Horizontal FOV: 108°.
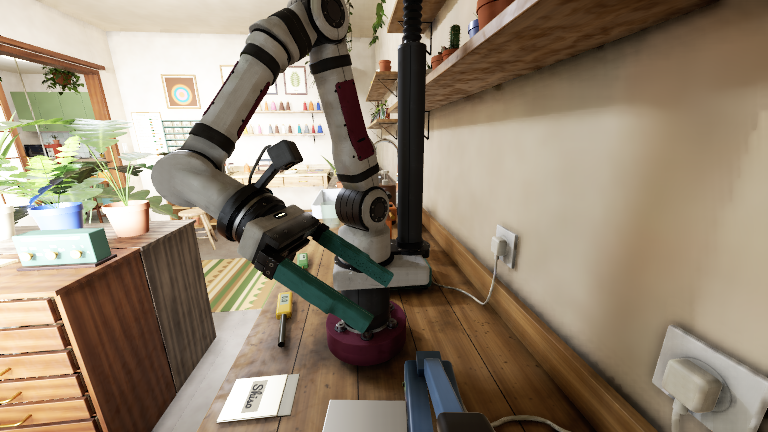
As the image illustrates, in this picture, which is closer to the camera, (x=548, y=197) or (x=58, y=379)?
(x=548, y=197)

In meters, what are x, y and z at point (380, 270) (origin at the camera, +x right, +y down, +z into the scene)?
(-0.004, 0.064, 0.330)

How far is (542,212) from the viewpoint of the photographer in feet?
1.796

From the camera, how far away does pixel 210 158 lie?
0.315 metres

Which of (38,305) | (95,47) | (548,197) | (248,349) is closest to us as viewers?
(548,197)

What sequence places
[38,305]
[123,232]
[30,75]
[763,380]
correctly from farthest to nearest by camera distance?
[30,75]
[123,232]
[38,305]
[763,380]

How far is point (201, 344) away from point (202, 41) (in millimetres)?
3783

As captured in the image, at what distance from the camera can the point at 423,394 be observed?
40.5 cm

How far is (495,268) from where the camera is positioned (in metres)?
0.689

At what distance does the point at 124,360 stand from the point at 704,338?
1629 millimetres

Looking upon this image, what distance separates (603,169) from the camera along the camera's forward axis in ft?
1.345

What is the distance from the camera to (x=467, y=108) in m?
0.879

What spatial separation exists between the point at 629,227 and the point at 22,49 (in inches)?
177.69

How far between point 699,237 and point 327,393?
1.779ft

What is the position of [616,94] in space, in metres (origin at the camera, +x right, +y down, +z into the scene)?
(0.321, -0.168, 0.385)

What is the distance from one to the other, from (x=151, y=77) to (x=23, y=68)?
3.965 meters

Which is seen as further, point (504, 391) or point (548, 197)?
point (548, 197)

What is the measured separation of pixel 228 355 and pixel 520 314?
1.712m

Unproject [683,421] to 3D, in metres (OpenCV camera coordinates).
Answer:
(0.344, 0.236, 0.321)

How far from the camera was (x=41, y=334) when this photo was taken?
87.0 centimetres

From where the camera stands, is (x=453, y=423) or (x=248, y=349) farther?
(x=248, y=349)

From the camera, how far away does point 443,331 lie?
2.034 ft

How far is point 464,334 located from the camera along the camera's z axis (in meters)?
0.610
